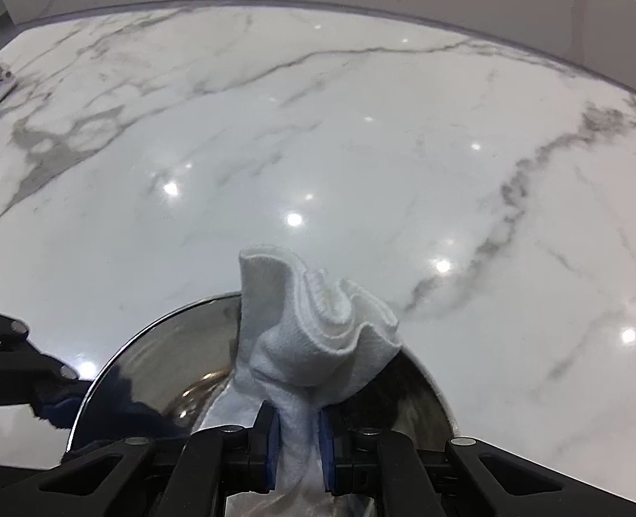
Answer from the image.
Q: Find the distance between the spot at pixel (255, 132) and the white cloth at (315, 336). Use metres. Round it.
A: 0.23 meters
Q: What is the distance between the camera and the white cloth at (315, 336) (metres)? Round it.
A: 0.10 meters
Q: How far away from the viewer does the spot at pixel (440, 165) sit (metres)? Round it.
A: 0.28 meters
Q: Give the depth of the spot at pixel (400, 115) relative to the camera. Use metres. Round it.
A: 0.31 meters
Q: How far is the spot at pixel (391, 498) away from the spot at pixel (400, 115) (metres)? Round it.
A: 0.29 meters
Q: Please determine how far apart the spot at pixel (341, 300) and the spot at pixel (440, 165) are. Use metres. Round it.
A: 0.20 meters
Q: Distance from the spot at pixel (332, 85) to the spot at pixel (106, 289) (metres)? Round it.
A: 0.23 meters
